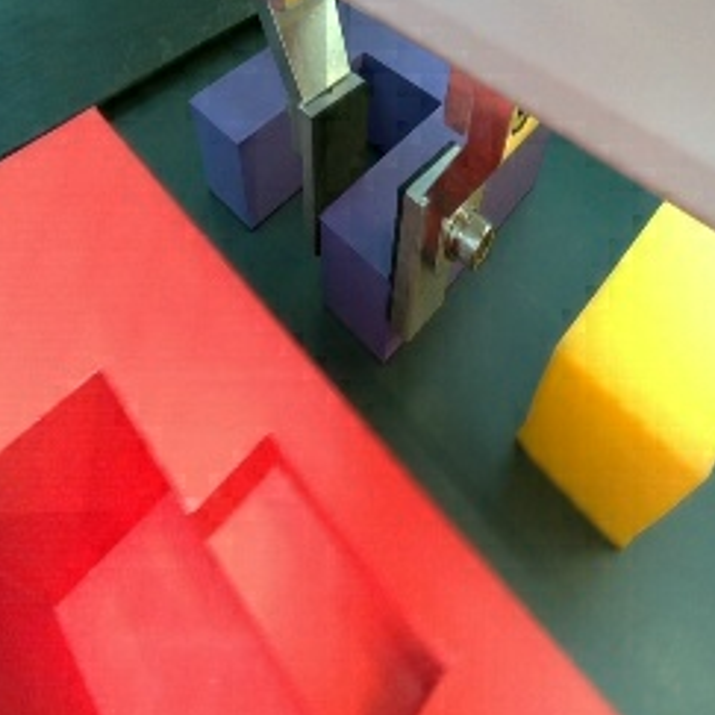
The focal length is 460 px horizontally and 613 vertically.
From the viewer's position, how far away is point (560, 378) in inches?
4.63

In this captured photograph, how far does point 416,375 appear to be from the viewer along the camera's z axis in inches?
6.06

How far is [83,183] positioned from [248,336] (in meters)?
0.058

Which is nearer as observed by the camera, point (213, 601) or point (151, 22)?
point (213, 601)

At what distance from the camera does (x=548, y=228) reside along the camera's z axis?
0.187 meters

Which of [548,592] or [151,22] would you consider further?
[151,22]

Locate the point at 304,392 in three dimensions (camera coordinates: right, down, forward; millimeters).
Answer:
(-10, 5, 86)

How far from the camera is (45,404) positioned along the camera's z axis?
0.084 m

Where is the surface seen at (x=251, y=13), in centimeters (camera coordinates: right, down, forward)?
(-5.7, -13.8, 24.3)

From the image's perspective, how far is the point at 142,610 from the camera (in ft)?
0.365

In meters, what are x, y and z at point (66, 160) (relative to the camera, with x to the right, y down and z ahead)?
(-0.075, -0.038, 0.115)

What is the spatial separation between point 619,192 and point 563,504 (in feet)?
0.382

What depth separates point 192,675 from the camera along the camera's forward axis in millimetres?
105

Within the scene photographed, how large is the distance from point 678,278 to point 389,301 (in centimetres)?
7.9

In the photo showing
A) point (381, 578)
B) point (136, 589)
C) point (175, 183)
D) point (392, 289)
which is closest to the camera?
point (381, 578)

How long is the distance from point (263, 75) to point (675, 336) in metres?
0.165

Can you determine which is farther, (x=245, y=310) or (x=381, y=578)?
(x=245, y=310)

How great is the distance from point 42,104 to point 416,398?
0.615ft

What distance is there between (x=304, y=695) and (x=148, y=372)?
52 millimetres

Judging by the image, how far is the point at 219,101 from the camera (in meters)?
0.184

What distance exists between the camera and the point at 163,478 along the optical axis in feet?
0.393

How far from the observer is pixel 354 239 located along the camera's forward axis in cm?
15.0

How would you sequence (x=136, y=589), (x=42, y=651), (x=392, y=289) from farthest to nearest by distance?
1. (x=392, y=289)
2. (x=136, y=589)
3. (x=42, y=651)
